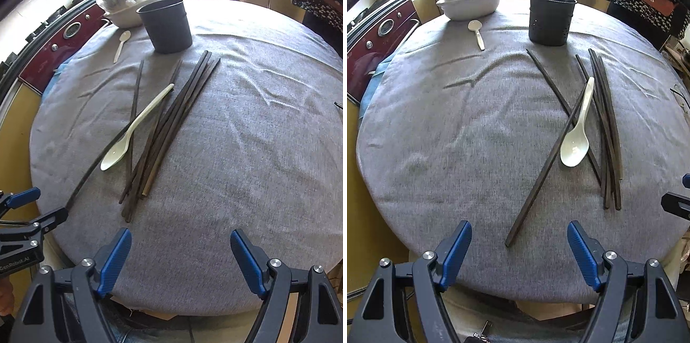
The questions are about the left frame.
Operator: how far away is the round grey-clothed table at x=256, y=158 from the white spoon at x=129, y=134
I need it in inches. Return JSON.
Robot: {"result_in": 6.1}
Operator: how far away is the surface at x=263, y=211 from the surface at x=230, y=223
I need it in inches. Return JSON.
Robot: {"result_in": 1.5}
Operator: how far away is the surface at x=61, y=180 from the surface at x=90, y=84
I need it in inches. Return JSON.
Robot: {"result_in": 8.2}
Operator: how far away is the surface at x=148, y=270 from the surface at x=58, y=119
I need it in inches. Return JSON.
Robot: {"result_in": 13.7}
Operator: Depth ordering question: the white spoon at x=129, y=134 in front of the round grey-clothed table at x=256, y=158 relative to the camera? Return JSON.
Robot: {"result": false}
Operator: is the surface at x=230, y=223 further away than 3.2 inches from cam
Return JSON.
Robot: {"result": true}
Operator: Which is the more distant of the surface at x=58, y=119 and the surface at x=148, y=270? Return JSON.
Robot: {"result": "surface at x=58, y=119"}
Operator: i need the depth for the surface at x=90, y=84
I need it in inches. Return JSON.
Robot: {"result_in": 11.0}
